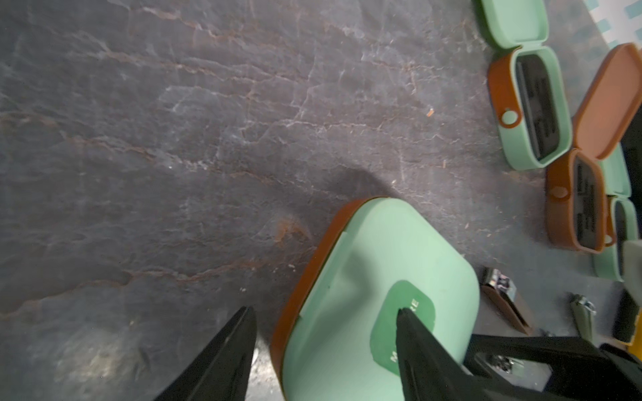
Q: If a spotlight crossed the photo starting at the left edge, would it light the black foam insert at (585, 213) after or before lighting the centre?
A: after
Q: Could a small leftward step, from the camera's view, help line the gripper up with the black foam insert?
A: no
